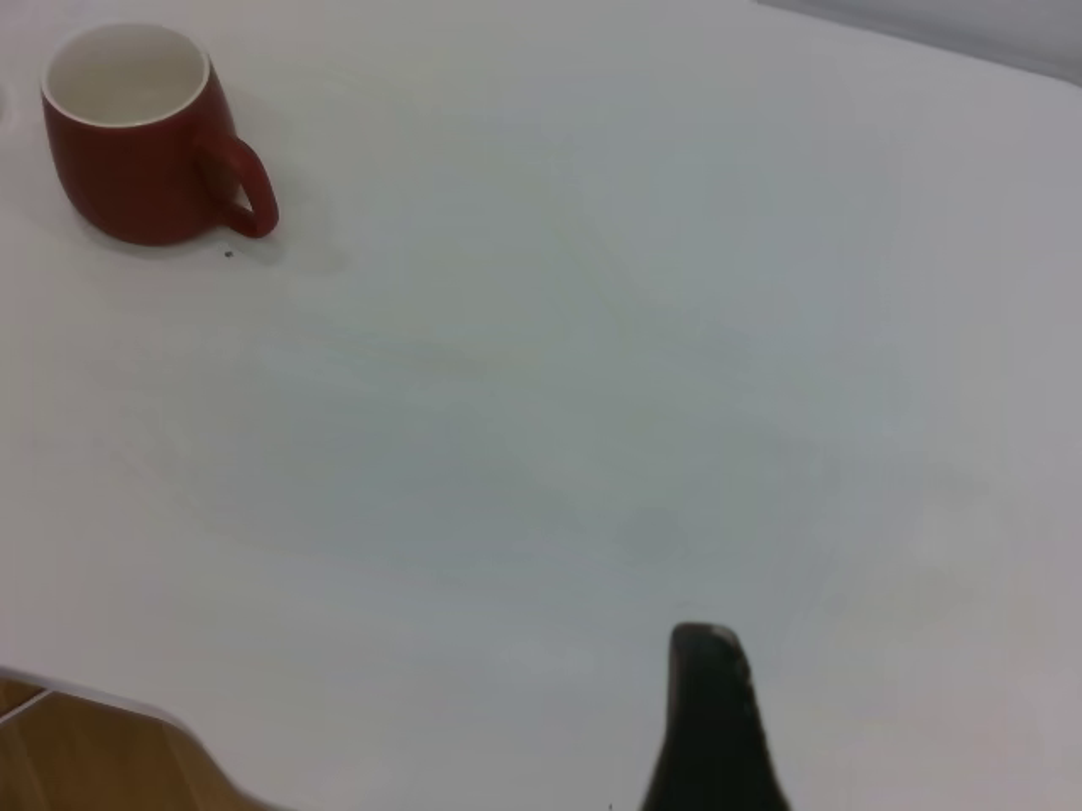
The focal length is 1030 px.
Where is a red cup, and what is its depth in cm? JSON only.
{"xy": [153, 159], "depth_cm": 51.3}
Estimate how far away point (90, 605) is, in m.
0.47
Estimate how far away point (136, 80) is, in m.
0.55
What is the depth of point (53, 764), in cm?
118.3
